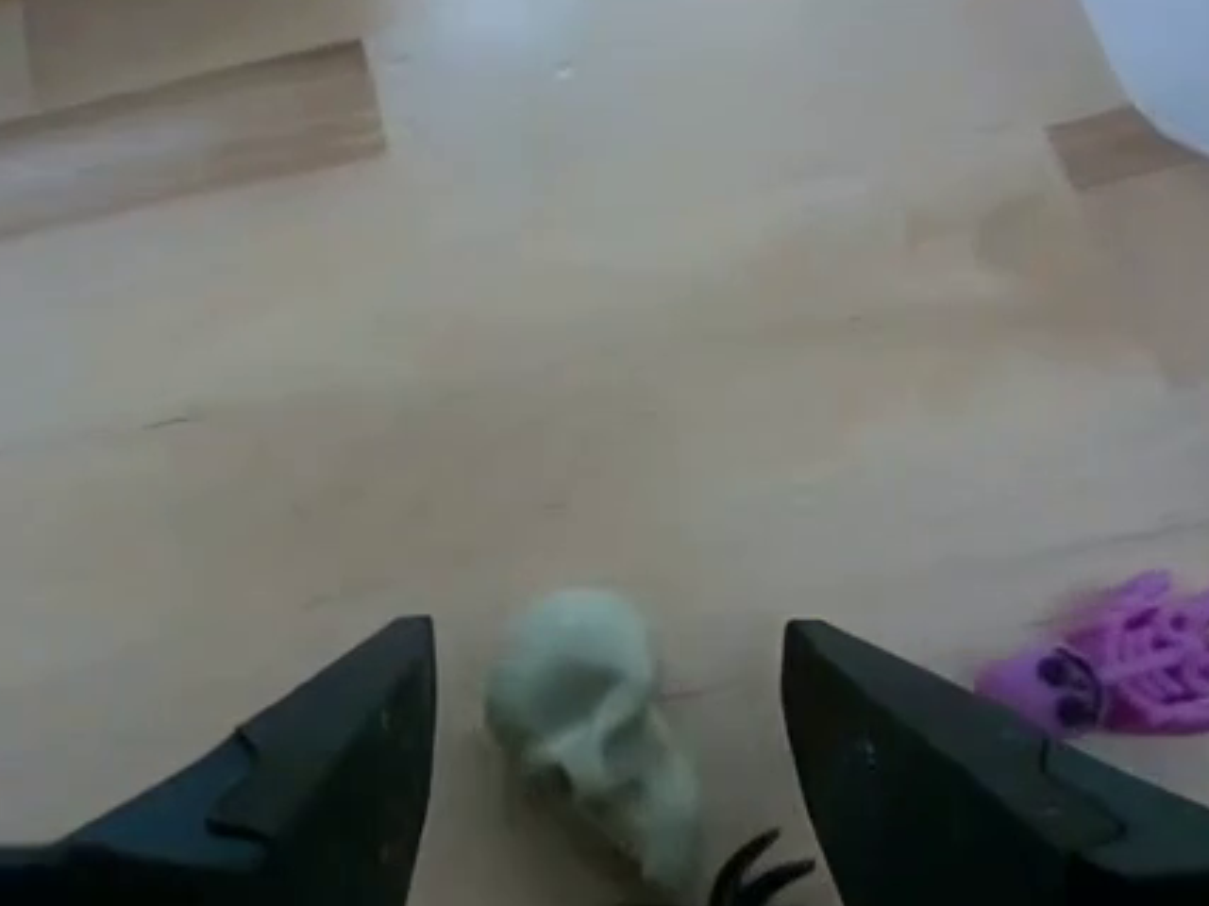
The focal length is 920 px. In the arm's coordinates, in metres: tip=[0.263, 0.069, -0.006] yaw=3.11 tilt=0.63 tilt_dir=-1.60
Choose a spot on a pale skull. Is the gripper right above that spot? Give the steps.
Pale skull: at (598, 731)
Going straight down, the gripper lands at: (613, 657)
Error right in the picture: about -0.003 m
Error up in the picture: about -0.008 m
Picture right, in the arm's axes = (cos(yaw), sin(yaw)) = (cos(3.11), sin(3.11)) = (-1.000, 0.032)
Picture up, in the arm's axes = (-sin(yaw), cos(yaw)) = (-0.032, -1.000)
Move = error right * picture right + error up * picture up = -0.003 * (-1.000, 0.032) + (-0.008) * (-0.032, -1.000) = (0.003, 0.008) m
Target = tip + move = (0.263, 0.069) + (0.003, 0.008) = (0.266, 0.077) m
Distance to move = sqrt(0.003^2 + 0.008^2) = 0.009 m
Lined up (within 0.02 m)? 0.009 < 0.02, so yes
